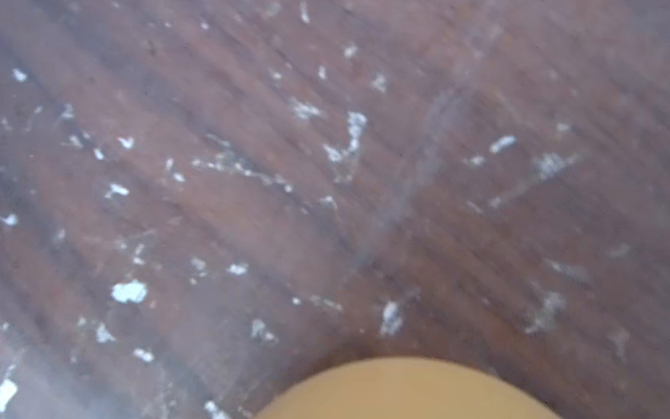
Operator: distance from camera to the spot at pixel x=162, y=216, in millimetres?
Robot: 112
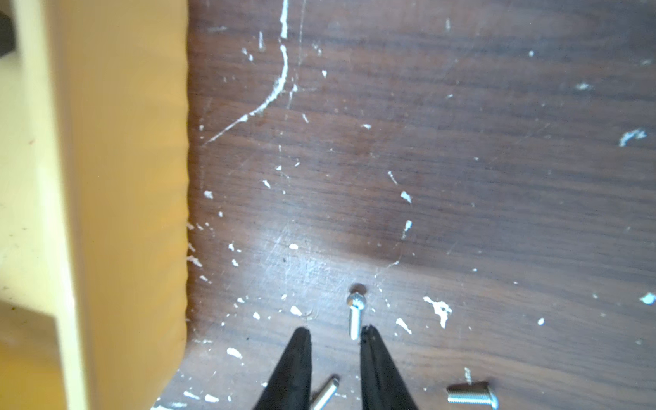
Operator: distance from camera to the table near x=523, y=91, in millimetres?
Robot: 106
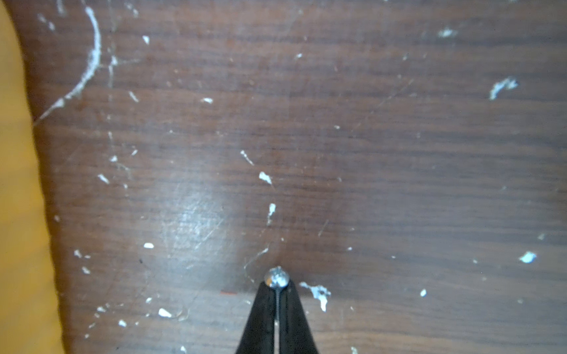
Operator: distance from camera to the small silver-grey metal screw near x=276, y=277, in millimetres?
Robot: 96
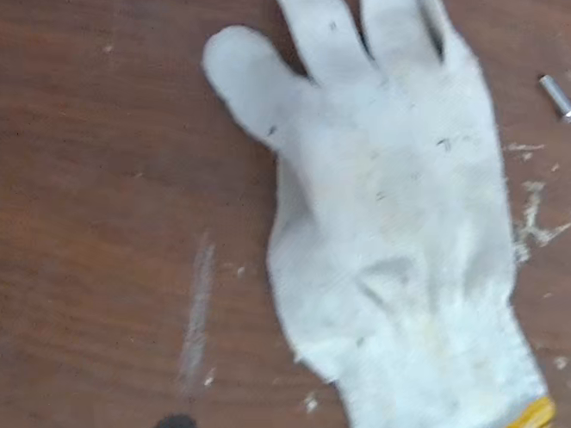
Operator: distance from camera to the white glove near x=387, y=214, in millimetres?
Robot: 235
